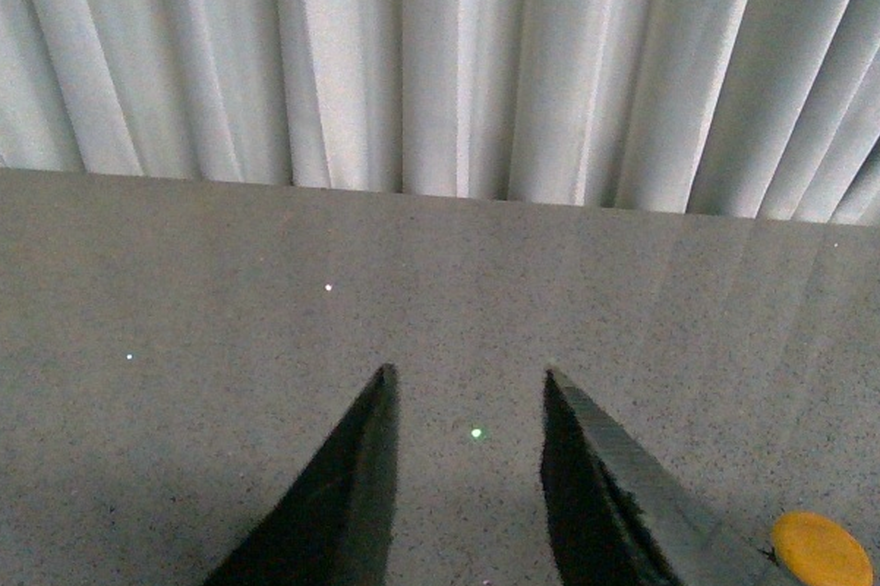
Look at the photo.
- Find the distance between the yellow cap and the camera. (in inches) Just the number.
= 10.1
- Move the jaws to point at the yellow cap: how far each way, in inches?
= right: 6.7 / down: 6.7
